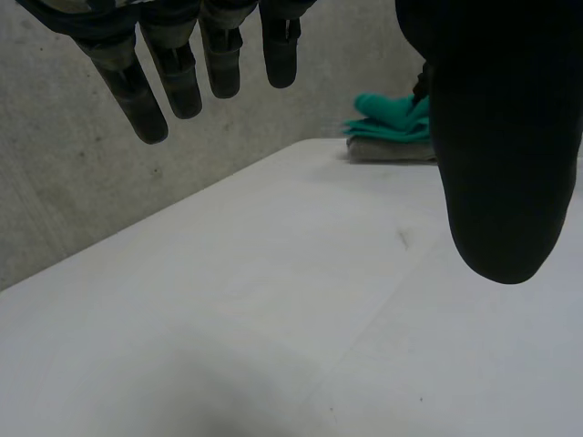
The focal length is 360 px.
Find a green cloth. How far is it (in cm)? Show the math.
Position in the image: (397, 120)
Edge pixels: (386, 138), (388, 98)
Apparent size = sqrt((388 - 386)**2 + (138 - 98)**2) = 40 px
Real size ~ 6.7 cm
Depth = focal length * real size / apparent size = 360 * 6.7 / 40 = 60.3 cm
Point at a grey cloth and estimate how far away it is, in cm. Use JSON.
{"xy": [363, 147], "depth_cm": 65.4}
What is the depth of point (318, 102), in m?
1.044
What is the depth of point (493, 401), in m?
0.223
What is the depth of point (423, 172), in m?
0.578
